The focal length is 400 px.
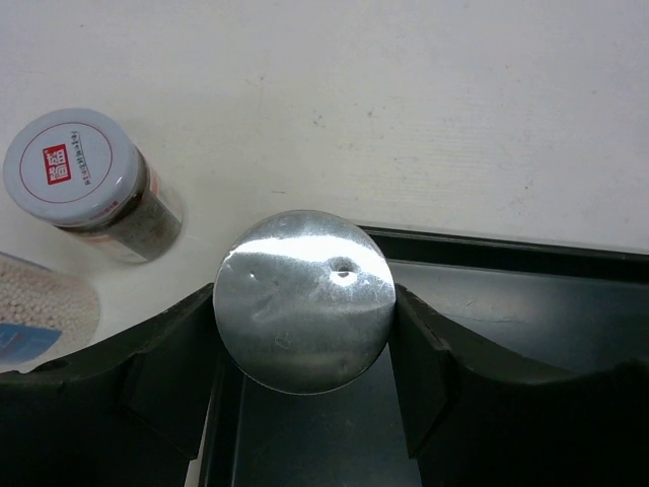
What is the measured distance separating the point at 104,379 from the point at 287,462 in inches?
8.38

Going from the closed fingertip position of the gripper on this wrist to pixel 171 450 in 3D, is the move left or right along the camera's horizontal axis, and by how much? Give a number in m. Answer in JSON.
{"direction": "left", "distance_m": 0.031}

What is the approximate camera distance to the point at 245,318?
119 mm

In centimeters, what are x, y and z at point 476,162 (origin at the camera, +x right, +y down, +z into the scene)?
(12.5, -6.8, 30.9)

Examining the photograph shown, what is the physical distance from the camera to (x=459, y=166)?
307mm

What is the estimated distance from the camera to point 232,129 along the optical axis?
30.7 cm

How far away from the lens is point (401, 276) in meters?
0.281

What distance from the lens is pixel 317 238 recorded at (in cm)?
12.4

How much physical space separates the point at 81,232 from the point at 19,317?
5.0cm

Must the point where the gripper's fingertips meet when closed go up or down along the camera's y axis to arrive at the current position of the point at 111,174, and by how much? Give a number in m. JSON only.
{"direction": "up", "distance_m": 0.053}

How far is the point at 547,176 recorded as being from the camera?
0.308m

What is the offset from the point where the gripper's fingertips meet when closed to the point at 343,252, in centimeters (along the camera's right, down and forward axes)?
(1.3, -1.6, -2.6)

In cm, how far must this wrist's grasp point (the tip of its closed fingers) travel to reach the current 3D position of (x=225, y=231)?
15.2

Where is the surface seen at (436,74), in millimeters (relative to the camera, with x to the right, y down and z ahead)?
(100, -146, 329)

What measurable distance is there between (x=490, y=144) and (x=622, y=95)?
0.130m

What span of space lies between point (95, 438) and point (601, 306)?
32.5 centimetres

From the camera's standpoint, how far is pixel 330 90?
32.0 cm

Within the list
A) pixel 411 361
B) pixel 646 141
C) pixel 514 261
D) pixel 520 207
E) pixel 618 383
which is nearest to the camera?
pixel 618 383

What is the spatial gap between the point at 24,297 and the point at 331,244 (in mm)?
169

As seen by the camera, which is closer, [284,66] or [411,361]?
[411,361]

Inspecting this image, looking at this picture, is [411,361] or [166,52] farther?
[166,52]

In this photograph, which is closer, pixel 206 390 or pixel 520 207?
pixel 206 390

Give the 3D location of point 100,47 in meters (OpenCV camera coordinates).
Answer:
(-0.178, -0.166, 0.322)

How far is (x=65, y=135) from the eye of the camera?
19.7 centimetres

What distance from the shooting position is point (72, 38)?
324 millimetres

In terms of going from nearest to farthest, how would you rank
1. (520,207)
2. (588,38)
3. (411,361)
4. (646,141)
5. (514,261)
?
(411,361) < (514,261) < (520,207) < (646,141) < (588,38)

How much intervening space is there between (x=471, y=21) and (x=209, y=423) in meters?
0.380
